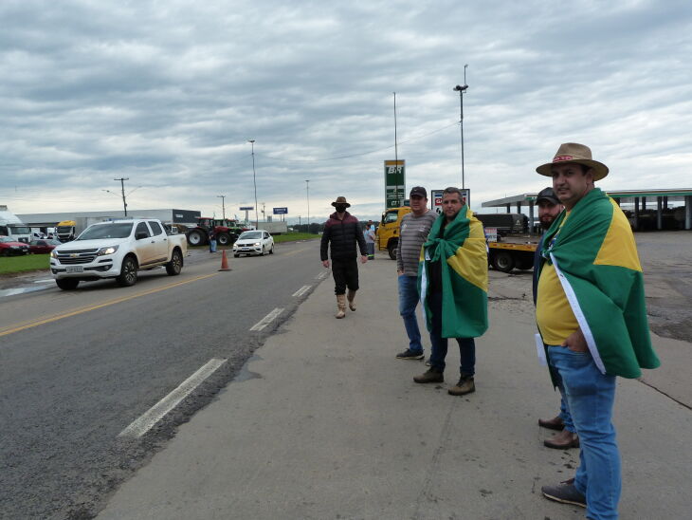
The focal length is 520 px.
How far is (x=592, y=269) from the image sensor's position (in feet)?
7.70

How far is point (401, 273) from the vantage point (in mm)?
5750

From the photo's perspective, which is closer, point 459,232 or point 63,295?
point 459,232

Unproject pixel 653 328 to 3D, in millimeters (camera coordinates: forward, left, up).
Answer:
(7746, -4558, -1018)

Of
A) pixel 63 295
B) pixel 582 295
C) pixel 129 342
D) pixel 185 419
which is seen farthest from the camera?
pixel 63 295

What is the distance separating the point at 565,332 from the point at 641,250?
26.7 metres

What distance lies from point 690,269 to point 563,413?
1632 centimetres

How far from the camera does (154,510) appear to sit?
2764 millimetres

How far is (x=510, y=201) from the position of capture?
6272cm

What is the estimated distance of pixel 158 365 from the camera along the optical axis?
563 centimetres

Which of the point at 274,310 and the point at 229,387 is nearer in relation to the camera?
the point at 229,387

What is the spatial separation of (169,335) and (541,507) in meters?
5.66

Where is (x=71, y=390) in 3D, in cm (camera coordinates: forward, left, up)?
(481, 253, -120)

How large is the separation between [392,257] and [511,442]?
65.8 feet

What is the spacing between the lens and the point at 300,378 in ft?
17.0

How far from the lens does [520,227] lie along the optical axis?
53.6 metres

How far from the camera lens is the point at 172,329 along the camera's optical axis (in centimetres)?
764

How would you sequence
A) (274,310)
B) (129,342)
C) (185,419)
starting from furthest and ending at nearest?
(274,310) → (129,342) → (185,419)

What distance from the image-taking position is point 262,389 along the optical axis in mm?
4824

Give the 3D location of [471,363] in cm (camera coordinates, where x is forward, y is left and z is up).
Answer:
(465, -112, -92)

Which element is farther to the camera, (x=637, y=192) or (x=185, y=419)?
(x=637, y=192)

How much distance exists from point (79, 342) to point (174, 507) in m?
4.89

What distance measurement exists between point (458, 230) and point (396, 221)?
61.4 feet
